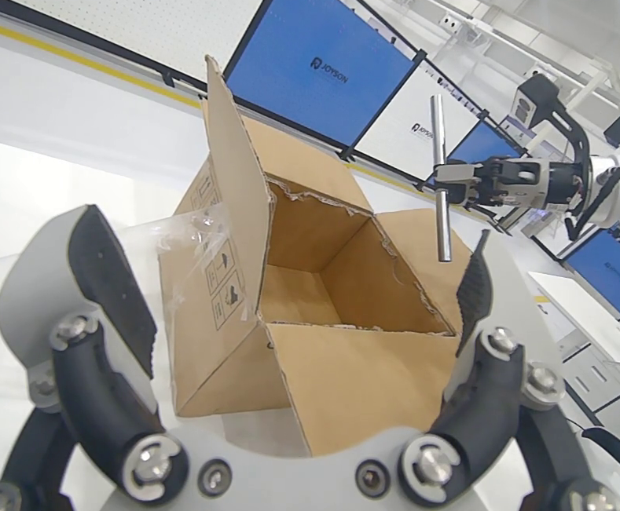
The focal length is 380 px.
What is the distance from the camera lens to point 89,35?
6.071 ft

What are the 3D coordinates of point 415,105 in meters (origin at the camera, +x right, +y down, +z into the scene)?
(0.933, -1.324, 3.228)

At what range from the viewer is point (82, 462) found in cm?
30.5

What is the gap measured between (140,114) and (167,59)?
1.721 feet

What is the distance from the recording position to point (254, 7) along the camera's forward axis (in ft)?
6.879

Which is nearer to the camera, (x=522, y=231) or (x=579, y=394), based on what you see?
(x=579, y=394)

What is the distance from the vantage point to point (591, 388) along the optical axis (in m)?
2.454

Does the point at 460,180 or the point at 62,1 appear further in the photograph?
the point at 62,1

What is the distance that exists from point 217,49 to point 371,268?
2189 millimetres

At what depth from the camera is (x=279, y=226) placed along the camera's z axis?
556mm

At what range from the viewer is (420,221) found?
63.6cm

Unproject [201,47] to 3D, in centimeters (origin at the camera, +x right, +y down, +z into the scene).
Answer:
(-67.0, -128.9, 216.1)

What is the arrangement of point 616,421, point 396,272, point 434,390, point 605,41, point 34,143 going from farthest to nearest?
1. point 605,41
2. point 616,421
3. point 34,143
4. point 396,272
5. point 434,390

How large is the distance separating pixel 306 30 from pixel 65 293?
2.716m

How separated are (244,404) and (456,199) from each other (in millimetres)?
340

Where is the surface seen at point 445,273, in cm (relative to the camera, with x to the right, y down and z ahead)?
(19.5, 2.5, 55.6)

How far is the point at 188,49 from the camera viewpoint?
213.8 cm

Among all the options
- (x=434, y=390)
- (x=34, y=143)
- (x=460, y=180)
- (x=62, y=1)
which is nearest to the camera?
(x=434, y=390)

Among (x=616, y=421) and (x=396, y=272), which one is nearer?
(x=396, y=272)

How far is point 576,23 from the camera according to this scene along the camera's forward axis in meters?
5.417

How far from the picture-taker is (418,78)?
301.4 centimetres

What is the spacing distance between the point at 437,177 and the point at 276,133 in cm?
25.8

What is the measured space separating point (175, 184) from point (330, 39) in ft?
5.242
